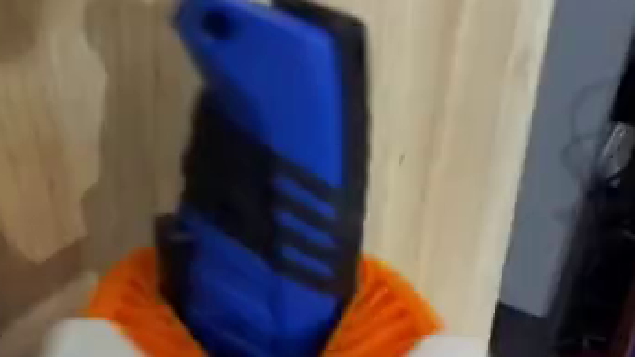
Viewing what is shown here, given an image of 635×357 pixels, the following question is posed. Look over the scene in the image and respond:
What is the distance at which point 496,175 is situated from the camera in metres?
0.40

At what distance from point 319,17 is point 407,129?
161 millimetres

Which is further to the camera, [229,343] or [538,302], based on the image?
[538,302]

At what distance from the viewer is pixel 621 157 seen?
1.23 m

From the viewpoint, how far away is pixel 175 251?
0.16 metres

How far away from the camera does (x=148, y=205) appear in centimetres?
21.3

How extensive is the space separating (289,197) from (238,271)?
0.072ft

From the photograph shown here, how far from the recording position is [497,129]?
1.255 ft

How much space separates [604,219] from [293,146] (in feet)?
3.99

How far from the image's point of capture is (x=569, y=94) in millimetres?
1264

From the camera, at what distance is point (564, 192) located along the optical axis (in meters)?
1.28

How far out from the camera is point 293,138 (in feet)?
0.50

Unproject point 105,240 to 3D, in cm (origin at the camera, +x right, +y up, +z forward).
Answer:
(-6.6, -1.9, 20.4)

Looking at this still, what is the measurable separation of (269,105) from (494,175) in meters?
0.27

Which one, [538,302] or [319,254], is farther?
[538,302]

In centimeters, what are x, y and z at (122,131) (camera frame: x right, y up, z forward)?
(-5.8, 1.4, 19.8)

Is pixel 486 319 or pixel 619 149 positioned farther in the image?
pixel 619 149
